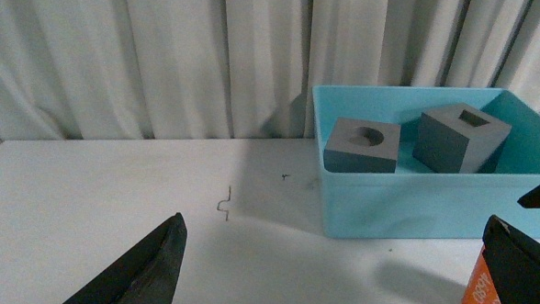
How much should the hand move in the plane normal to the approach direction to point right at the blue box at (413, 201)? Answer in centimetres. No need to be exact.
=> The sideways and vertical offset from the gripper's axis to the blue box at (413, 201) is 12cm right and 19cm down.
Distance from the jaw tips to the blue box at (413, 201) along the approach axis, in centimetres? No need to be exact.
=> It's 24cm.
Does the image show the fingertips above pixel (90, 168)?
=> No.
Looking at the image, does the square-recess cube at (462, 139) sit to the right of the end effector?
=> Yes
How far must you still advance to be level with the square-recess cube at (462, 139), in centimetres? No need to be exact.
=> 35cm in the pointing direction.
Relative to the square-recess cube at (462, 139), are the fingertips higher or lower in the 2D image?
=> In the 2D image, the fingertips appear lower than the square-recess cube at (462, 139).
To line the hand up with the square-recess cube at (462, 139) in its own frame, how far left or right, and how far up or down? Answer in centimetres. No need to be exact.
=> It's 22cm right and 17cm down in the gripper's frame.
